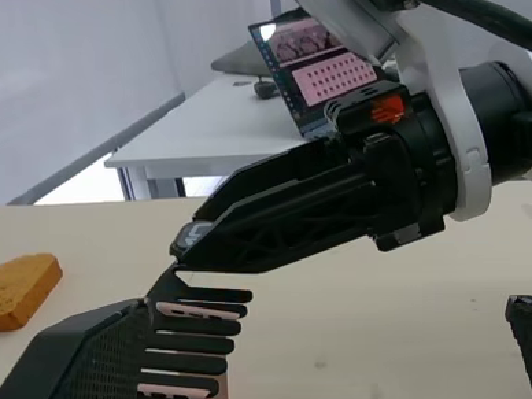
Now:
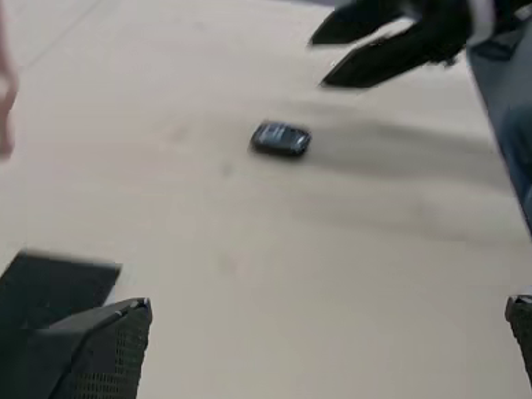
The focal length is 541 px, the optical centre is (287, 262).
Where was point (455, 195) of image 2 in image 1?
out of view
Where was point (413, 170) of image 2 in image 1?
out of view
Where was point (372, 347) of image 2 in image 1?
out of view
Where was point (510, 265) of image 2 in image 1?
out of view
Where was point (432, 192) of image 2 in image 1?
out of view
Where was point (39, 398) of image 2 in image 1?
on the gripper
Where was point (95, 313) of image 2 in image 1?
on the gripper
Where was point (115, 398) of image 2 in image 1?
on the gripper
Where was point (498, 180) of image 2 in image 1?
out of view
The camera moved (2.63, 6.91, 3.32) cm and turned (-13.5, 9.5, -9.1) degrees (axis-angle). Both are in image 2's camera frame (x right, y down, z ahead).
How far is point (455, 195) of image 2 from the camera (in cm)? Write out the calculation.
Match in image 1: out of view, so can't triangulate
Depth by eye ≈ 36.6 cm
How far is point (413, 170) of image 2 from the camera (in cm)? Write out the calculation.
Match in image 1: out of view, so can't triangulate
Depth by eye ≈ 38.1 cm
